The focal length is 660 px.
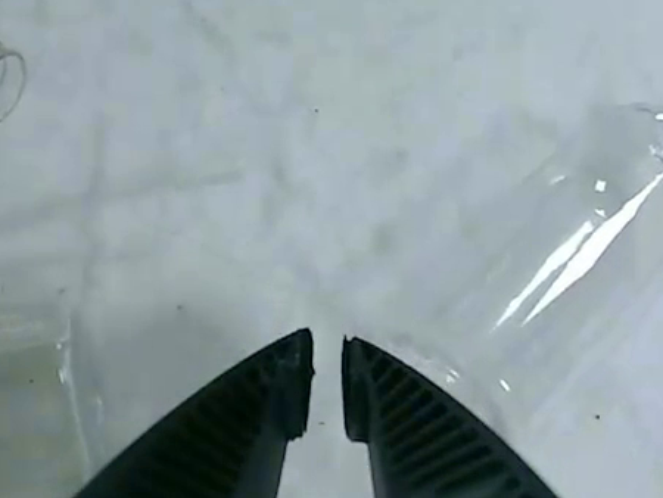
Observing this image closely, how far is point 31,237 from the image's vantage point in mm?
162

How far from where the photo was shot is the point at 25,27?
0.595 feet

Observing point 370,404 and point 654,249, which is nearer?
point 370,404

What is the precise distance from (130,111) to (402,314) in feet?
0.292

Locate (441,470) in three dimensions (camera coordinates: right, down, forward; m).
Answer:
(0.016, 0.032, 0.094)

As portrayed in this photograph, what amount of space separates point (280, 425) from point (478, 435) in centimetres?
3.5

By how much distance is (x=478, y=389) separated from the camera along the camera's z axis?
0.165 m

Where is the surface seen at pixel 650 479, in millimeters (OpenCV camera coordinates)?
(80, 58, 164)

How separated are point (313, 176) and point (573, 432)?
94mm

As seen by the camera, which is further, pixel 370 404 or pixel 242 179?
pixel 242 179

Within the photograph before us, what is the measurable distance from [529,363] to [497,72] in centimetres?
8.7

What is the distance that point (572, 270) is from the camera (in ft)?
0.591

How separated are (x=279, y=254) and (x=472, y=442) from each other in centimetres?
8.3

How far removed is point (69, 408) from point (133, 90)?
83 millimetres

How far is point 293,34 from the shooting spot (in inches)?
7.59

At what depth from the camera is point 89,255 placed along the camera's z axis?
16.3 cm

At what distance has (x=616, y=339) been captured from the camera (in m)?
0.175

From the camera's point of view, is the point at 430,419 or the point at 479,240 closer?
the point at 430,419

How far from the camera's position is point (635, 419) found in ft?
0.554

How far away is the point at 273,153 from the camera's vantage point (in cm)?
17.9

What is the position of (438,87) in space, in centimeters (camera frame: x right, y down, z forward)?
(3.1, -4.7, 19.4)
